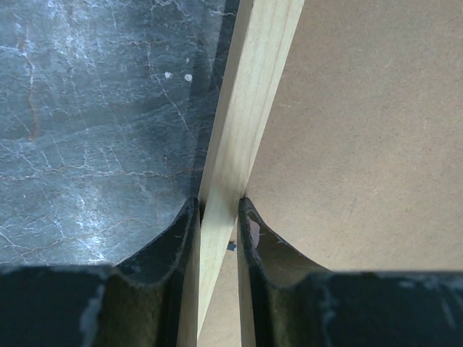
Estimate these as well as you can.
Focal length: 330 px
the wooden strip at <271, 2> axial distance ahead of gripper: 0.017 metres
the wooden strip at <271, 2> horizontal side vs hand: right
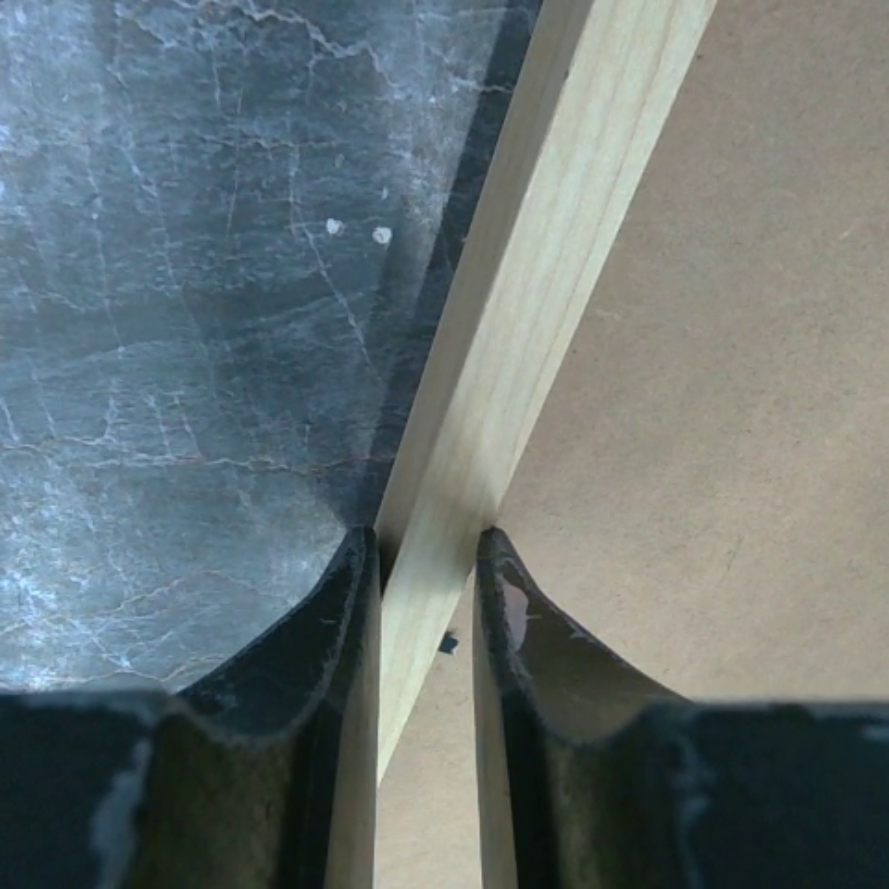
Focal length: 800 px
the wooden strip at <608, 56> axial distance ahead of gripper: 0.018 metres
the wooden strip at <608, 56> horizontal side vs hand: right
